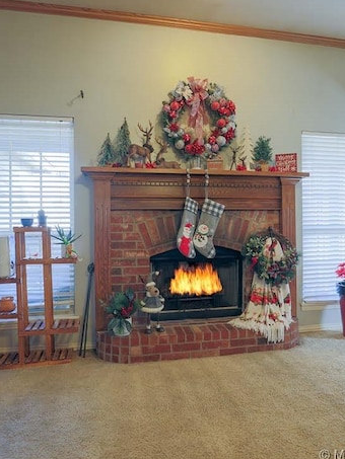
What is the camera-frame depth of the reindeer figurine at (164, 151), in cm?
333.4
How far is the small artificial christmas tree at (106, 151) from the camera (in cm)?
323.8
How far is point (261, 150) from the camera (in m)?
3.49
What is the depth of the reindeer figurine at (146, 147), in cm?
323.0
